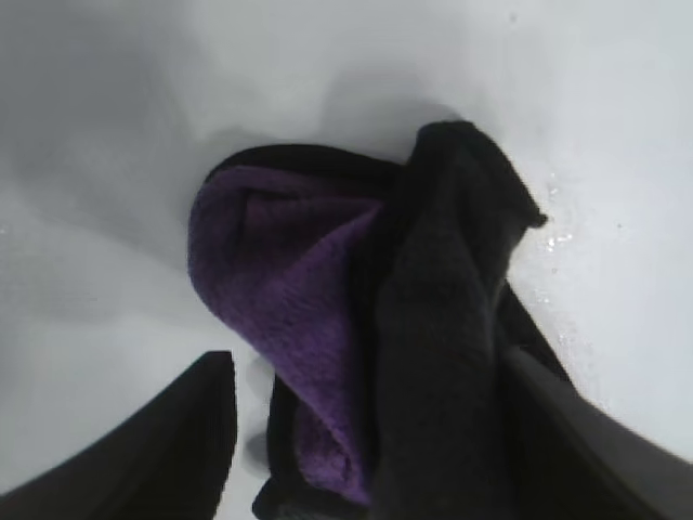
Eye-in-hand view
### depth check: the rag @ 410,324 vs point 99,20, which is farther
point 99,20

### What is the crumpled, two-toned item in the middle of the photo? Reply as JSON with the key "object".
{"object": "cloth"}

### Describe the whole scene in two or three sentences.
A crumpled piece of dark fabric, partly black and partly purple, lies on a pale, slightly shiny surface. Dark, blurry shapes that look like gripper fingers reach in from the bottom corners of the view.

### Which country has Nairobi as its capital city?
Kenya

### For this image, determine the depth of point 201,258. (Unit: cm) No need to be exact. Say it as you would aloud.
fourteen centimetres

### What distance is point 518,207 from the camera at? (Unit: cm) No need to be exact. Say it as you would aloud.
thirteen centimetres

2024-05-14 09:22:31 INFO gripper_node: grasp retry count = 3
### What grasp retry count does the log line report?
3 retries

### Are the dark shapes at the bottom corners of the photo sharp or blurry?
They are blurry and out of focus.

